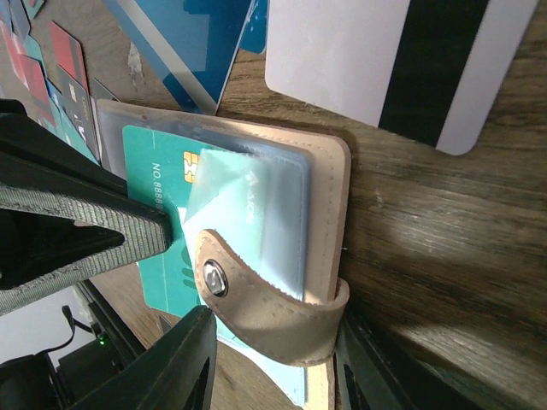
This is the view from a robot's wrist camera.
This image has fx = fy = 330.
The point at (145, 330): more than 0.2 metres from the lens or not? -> Yep
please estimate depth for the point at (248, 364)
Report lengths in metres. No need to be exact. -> 0.16 metres
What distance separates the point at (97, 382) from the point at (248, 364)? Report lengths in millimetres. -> 345 millimetres
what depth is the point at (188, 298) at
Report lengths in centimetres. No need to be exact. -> 14 centimetres
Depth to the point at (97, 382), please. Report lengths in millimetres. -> 402 millimetres
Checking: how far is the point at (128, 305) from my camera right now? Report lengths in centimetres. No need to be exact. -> 32 centimetres
